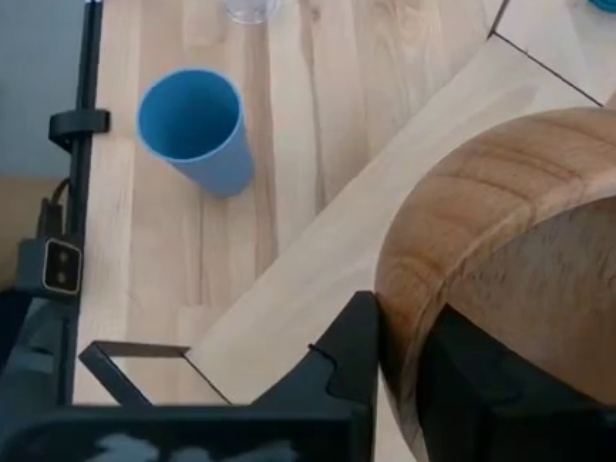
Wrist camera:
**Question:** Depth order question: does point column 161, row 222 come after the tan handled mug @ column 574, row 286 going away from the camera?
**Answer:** yes

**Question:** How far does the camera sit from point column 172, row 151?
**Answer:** approx. 15.8 in

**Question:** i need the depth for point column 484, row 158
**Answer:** approx. 3.7 in

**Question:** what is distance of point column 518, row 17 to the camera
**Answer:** approx. 18.7 in

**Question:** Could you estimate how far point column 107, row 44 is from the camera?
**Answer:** approx. 20.4 in

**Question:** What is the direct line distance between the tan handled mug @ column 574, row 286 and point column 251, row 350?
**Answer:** approx. 10.6 in

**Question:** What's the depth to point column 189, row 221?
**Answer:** approx. 17.6 in

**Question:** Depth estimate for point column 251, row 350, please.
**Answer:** approx. 14.3 in

